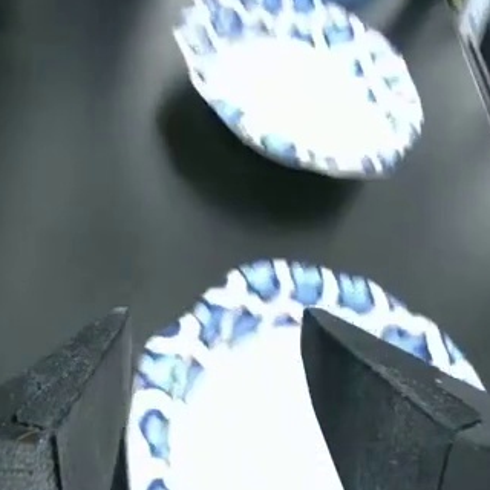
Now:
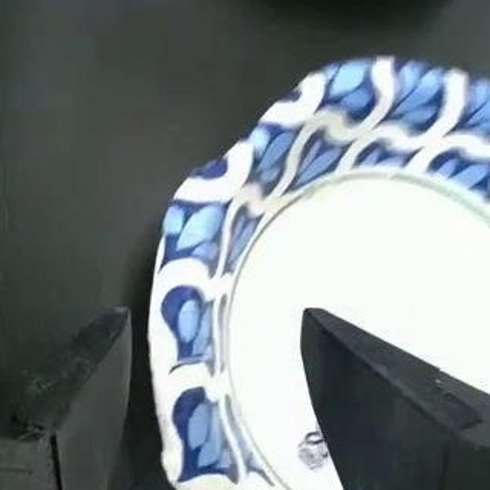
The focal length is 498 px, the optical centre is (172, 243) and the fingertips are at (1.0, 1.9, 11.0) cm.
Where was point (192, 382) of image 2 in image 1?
[157, 472]
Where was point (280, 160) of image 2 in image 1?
[217, 325]
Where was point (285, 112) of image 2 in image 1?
[218, 295]
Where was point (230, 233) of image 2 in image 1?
[183, 373]
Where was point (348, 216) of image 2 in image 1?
[267, 364]
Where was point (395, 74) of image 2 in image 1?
[289, 271]
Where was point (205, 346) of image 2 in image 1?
[165, 450]
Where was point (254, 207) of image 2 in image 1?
[199, 357]
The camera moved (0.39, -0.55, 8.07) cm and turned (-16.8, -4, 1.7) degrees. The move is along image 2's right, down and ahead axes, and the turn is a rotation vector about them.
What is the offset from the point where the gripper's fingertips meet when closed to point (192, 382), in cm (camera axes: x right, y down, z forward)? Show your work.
Match in image 1: (157, 472)
Lens distortion: small
With the camera's turn undone = (157, 472) rotated by (16.8, 4, -1.7) degrees = (196, 312)
Shift in y = 312 - 382 = -70 px
Pixels from centre = 312 - 243 = 69 px
Depth = (focal length * move down - pixels from centre * move ahead) / shift = (498 * (-0.55) - 69 * 8.07) / (-70) = (-273.9 - 556.83) / (-70) = -830.73 / (-70) = 11.9 cm
Right of the camera = (x - centre x) * depth / focal length = (192 - 172) * 11.9 / 498 = 0.5 cm
Down from the camera = (y - centre y) * depth / focal length = (382 - 243) * 11.9 / 498 = 3.3 cm
From the fingertips = (right, down, depth) - fingertips = (0.5, 3.3, 11.9) - (1.0, 1.9, 11.0) = (-0.5, 1.4, 0.9) cm
Between the fingers? maybe
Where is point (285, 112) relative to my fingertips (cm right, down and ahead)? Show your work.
Match in image 1: (218, 295)
Lens distortion: small
With the camera's turn undone = (218, 295) rotated by (16.8, 4, -1.7) degrees = (254, 145)
Shift in y = 145 - 112 = 33 px
Pixels from centre = 145 - 243 = -98 px
Depth = (focal length * move down - pixels from centre * move ahead) / shift = (498 * (-0.55) - (-98) * 8.07) / 33 = (-273.9 - (-790.86)) / 33 = 516.96 / 33 = 15.7 cm
Right of the camera = (x - centre x) * depth / focal length = (285 - 172) * 15.7 / 498 = 3.6 cm
Down from the camera = (y - centre y) * depth / focal length = (112 - 243) * 15.7 / 498 = -4.1 cm
From the fingertips = (right, down, depth) - fingertips = (3.6, -4.1, 15.7) - (1.0, 1.9, 11.0) = (2.6, -6.0, 4.7) cm
Between the fingers? no
